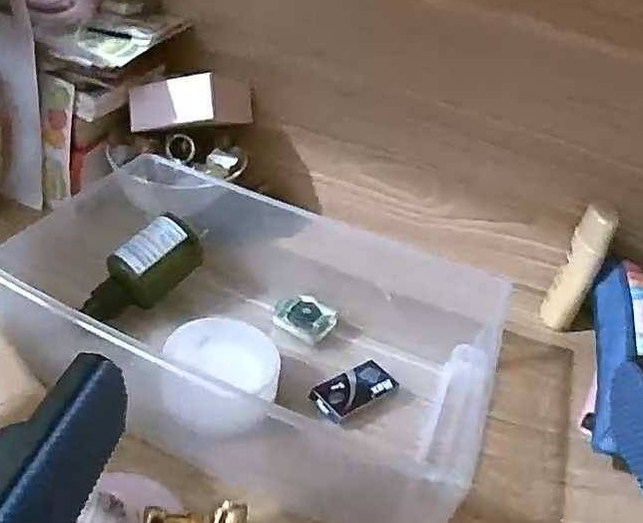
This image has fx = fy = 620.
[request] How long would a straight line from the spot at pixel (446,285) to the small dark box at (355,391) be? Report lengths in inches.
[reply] 3.4 inches.
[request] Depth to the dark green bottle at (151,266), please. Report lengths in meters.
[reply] 0.365 meters.
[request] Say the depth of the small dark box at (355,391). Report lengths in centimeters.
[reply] 35.5 centimeters.
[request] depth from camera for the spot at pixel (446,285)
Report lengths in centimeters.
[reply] 37.9 centimeters.
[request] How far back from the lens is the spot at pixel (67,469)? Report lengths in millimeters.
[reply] 89 millimeters.
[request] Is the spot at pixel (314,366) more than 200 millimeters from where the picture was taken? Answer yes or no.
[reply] Yes.
